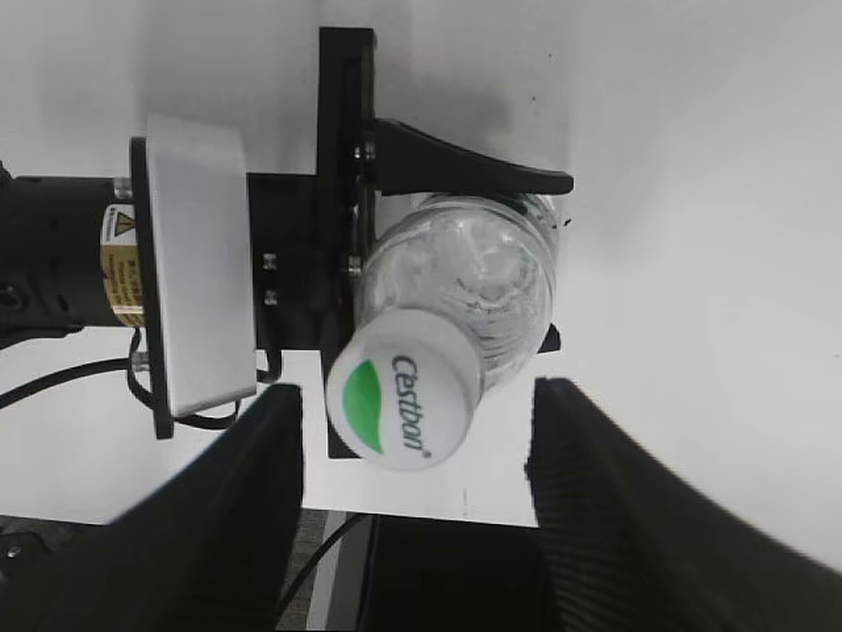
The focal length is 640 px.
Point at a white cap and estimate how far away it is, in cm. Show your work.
Position in the image: (404, 382)
Edges: (375, 461), (433, 314)
Size in the image = √((433 - 375)² + (461 - 314)²) = 158 px
Physical size ≈ 3.3 cm
Depth = focal length × physical size / size in the image = 640 × 3.3 / 158 = 13.4 cm
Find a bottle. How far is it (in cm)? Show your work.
Position in the image: (457, 283)
Edges: (356, 297), (534, 353)
Size in the image = √((534 - 356)² + (353 - 297)²) = 187 px
Physical size ≈ 5.8 cm
Depth = focal length × physical size / size in the image = 640 × 5.8 / 187 = 19.9 cm
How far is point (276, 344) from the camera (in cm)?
22.4
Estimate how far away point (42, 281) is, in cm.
22.2
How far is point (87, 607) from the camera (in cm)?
5.8
